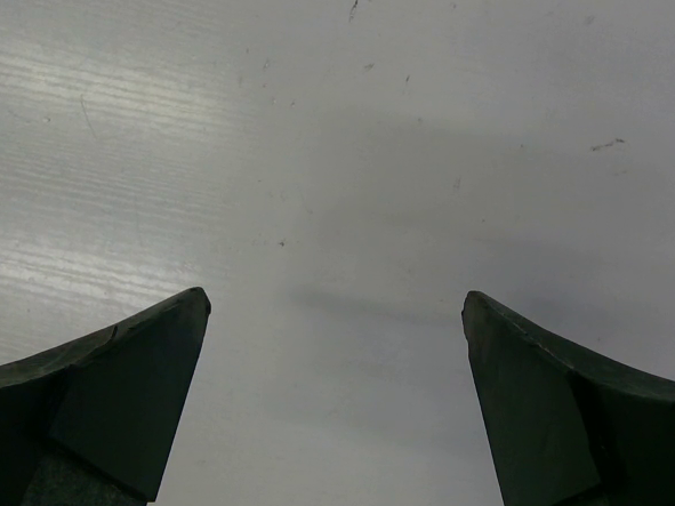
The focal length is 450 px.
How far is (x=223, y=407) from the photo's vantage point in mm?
243

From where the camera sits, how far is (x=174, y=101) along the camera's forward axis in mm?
219

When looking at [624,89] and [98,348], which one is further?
[624,89]

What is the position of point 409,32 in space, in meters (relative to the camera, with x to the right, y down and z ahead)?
(0.036, -0.109, 0.217)

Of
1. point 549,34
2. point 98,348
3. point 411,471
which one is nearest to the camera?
point 98,348

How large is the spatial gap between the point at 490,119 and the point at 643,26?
92mm

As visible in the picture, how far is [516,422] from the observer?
3.98 inches

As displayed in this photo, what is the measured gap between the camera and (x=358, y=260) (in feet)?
0.767

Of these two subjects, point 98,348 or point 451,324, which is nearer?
point 98,348

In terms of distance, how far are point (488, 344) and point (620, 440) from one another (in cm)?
6.0

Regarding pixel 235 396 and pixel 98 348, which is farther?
pixel 235 396

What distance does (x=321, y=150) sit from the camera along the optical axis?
225 mm

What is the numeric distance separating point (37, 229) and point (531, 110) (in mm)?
257

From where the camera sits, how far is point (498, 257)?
23.6cm

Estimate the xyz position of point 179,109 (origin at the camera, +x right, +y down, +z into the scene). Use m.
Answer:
(-0.077, -0.070, 0.219)

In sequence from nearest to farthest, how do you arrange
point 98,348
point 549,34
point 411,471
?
point 98,348 < point 549,34 < point 411,471

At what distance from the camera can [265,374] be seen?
24.1 centimetres

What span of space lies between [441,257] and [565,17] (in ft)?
0.448

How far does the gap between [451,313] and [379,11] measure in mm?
158

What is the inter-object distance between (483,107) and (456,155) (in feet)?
0.091

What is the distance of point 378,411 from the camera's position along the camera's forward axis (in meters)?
0.247

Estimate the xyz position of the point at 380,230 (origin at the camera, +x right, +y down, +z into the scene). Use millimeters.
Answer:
(23, -12, 232)

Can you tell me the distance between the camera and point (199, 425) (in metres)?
0.244
